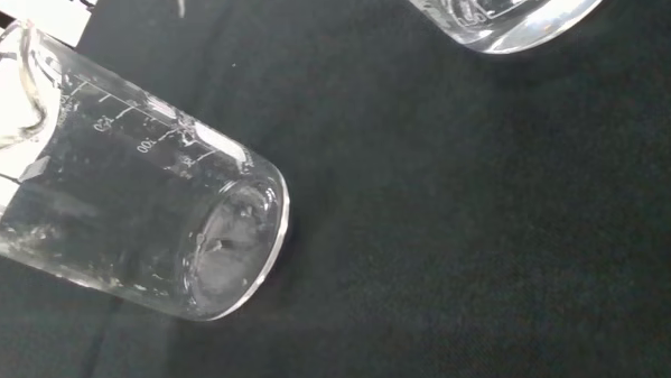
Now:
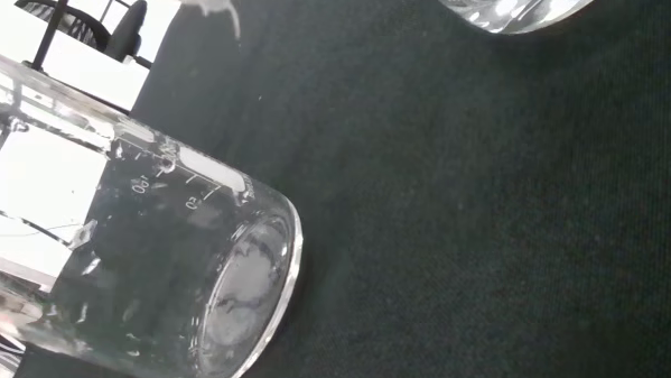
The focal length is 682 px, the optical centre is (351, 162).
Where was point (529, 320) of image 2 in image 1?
[481, 279]
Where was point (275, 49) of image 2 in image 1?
[246, 19]
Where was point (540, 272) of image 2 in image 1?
[491, 246]
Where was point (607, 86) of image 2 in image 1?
[545, 117]
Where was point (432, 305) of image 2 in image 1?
[408, 264]
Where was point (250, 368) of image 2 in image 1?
[246, 302]
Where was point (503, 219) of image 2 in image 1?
[464, 205]
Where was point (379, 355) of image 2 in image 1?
[363, 297]
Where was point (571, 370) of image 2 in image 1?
[510, 314]
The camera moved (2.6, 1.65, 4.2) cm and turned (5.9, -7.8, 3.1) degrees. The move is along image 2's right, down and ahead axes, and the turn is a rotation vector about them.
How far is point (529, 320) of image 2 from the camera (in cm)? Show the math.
Same point in image 1: (481, 279)
Lens distortion: small
With the camera's turn undone = (481, 279) rotated by (-5.9, 7.8, -3.1) degrees = (593, 348)
Shift in x = 593 − 529 = 64 px
Pixels from centre = 593 − 351 = 242 px
Depth = (focal length × move right − pixels from centre × move ahead) / shift = (682 × 2.6 − 242 × 4.2) / 64 = (1773.2 − 1016.4) / 64 = 756.8 / 64 = 11.8 cm
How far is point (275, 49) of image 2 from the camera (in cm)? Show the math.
Same point in image 1: (246, 19)
Lens distortion: small
With the camera's turn undone = (246, 19) rotated by (-5.9, 7.8, -3.1) degrees = (335, 96)
Shift in x = 335 − 275 = 60 px
Pixels from centre = 335 − 351 = -16 px
Depth = (focal length × move right − pixels from centre × move ahead) / shift = (682 × 2.6 − (-16) × 4.2) / 60 = (1773.2 − (-67.2)) / 60 = 1840.4 / 60 = 30.7 cm
